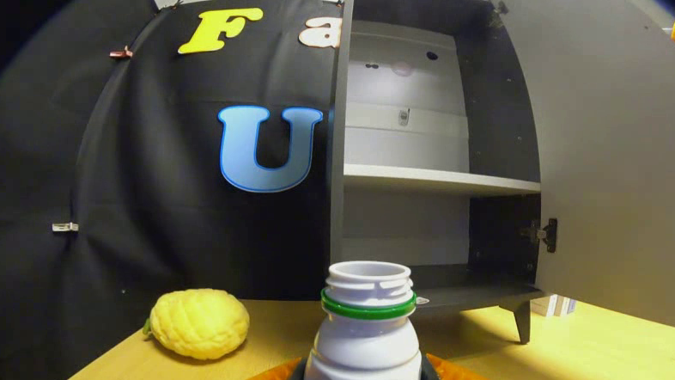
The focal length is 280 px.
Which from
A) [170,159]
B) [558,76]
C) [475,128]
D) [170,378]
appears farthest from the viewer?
[170,159]

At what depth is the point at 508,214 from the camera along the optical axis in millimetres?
484

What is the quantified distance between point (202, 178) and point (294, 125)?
0.322 meters

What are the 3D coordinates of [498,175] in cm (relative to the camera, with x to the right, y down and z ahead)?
(35.2, -4.8, 53.5)

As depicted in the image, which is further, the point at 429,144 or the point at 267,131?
the point at 267,131

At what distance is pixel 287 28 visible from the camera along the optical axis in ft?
2.866

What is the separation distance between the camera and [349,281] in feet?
0.312

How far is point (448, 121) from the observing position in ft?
2.241

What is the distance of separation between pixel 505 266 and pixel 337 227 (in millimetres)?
387

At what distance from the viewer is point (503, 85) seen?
0.506m

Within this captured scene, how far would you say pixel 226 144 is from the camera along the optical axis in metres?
0.769

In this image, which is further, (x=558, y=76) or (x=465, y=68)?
(x=465, y=68)

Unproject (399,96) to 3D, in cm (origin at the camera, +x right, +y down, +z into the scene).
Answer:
(15.7, -28.5, 68.0)

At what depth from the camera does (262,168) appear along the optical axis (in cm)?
77.1

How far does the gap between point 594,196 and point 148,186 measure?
1.050 metres

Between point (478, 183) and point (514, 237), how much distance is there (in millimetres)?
205

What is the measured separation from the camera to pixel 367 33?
27.95 inches

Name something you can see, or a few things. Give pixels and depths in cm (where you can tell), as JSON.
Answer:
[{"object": "knobbly yellow fruit", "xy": [197, 322], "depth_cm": 35.8}, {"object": "dark cabinet", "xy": [492, 115], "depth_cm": 56.0}, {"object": "pale wooden table", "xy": [603, 357]}, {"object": "cabinet door", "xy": [629, 167]}]
